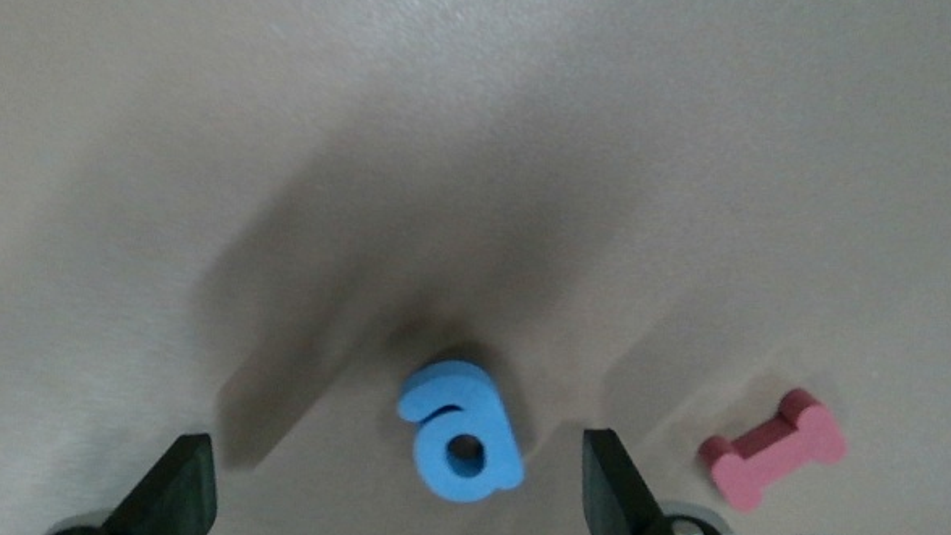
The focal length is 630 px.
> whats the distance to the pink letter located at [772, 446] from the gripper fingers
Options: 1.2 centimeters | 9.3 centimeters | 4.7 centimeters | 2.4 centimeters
9.3 centimeters
